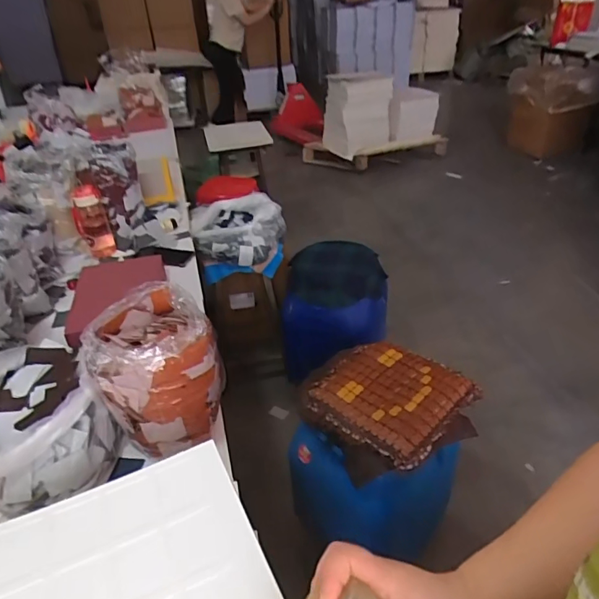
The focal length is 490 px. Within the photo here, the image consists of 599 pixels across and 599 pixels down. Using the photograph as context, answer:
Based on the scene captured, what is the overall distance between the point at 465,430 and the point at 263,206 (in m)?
0.972

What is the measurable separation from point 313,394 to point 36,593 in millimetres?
689

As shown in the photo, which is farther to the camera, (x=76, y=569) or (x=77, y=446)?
(x=77, y=446)

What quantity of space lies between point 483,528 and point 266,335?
106.6 centimetres

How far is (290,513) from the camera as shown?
165.1 cm

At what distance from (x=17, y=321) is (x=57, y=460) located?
1.461 ft

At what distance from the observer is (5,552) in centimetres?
53.1

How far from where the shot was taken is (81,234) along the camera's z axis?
4.700 ft

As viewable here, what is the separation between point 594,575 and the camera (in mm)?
248

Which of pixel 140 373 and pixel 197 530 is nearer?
pixel 197 530

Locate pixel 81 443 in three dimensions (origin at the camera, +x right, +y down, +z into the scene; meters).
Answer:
(-0.346, 0.228, 0.772)

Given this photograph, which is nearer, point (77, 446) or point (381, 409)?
point (77, 446)

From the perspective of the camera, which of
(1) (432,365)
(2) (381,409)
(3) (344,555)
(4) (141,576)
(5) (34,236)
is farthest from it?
(5) (34,236)

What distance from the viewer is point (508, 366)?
2.140m

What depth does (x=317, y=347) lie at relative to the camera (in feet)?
5.669

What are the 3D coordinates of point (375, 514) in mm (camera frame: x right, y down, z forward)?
(179, 503, 1140)

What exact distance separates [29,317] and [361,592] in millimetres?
1090

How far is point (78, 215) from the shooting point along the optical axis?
141.9 centimetres

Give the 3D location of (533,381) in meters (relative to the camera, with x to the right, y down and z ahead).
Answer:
(0.999, 0.350, 2.078)

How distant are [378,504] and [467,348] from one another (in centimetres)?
128.7

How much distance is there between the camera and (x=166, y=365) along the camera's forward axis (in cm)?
73.1

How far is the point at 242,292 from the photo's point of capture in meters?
2.021

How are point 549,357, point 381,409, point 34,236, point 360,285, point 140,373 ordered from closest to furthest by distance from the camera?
point 140,373 → point 381,409 → point 34,236 → point 360,285 → point 549,357
